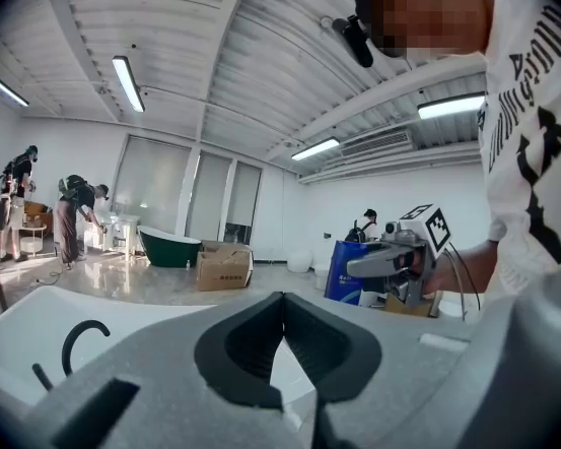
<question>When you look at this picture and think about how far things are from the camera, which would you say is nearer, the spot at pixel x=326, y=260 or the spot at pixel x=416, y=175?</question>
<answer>Closer: the spot at pixel x=416, y=175</answer>
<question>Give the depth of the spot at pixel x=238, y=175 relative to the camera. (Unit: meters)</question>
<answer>Around 3.91m.</answer>
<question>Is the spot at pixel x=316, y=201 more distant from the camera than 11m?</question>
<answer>no</answer>
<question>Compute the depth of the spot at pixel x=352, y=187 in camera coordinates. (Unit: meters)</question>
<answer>About 3.48m from the camera.</answer>
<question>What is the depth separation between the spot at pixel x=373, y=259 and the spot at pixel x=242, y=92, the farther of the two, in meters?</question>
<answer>Roughly 1.61m farther from the camera.</answer>
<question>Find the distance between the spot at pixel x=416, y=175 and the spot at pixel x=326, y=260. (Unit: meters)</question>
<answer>It comes to 2.86m.</answer>
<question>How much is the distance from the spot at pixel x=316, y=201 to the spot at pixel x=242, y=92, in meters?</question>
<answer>The distance is about 3.34m.</answer>
